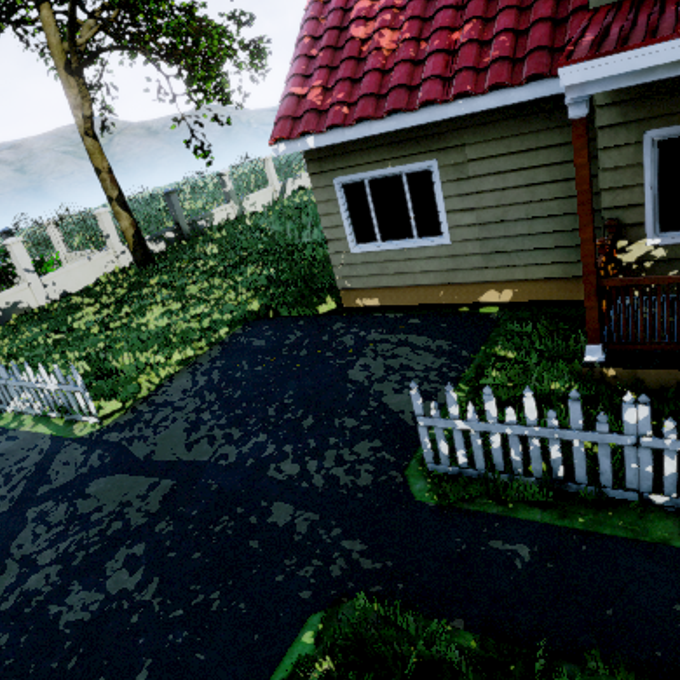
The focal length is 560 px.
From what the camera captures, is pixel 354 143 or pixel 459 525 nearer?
pixel 459 525

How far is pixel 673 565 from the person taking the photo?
419 centimetres

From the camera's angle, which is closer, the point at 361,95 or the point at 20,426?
the point at 361,95

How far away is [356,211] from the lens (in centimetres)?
1020

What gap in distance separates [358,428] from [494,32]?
19.2 feet

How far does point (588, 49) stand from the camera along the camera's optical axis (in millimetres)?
5119

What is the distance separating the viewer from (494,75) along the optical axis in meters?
7.58

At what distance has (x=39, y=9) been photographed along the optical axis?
1566 centimetres

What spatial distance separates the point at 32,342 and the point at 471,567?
41.5ft

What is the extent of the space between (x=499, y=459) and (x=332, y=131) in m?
6.15

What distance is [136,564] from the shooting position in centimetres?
576

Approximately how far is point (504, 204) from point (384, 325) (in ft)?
9.06

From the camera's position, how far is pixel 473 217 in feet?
29.8

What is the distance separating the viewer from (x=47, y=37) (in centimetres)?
1585

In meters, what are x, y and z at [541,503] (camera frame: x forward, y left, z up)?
(5.13, -1.87, -1.51)

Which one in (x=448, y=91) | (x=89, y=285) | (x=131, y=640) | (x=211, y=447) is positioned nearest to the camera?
(x=131, y=640)

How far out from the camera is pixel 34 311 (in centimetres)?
1728

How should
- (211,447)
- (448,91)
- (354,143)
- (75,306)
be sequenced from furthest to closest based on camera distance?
(75,306)
(354,143)
(448,91)
(211,447)

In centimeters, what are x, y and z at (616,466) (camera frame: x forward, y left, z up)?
(510, -255, -117)

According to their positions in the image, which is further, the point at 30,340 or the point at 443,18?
the point at 30,340

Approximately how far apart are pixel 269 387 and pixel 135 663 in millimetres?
4487

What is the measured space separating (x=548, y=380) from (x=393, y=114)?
468 centimetres

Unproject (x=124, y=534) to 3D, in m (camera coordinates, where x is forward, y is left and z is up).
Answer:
(6.27, 2.42, -2.20)
